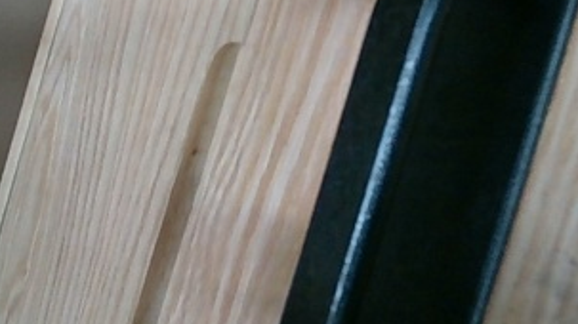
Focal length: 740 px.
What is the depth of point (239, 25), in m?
0.220
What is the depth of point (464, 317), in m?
0.141
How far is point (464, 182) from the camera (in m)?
0.139
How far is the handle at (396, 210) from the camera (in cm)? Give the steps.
Actual size ≈ 3.7 cm
Edges: (321, 188), (504, 242)
Size in pixels = sqrt((504 - 321)^2 + (242 - 188)^2) = 191 px
Distance = focal length * actual size / size in pixels = 740 * 3.7 / 191 = 14.3 cm
